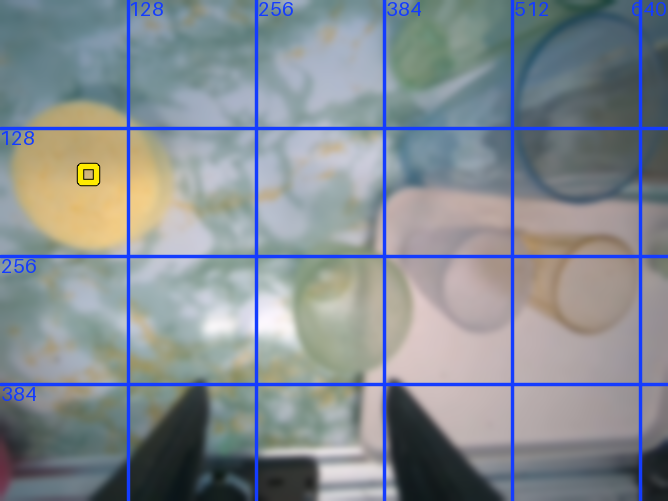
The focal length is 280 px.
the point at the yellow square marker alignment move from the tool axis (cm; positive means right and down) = (-15, -3)
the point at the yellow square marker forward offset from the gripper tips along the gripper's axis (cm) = 15
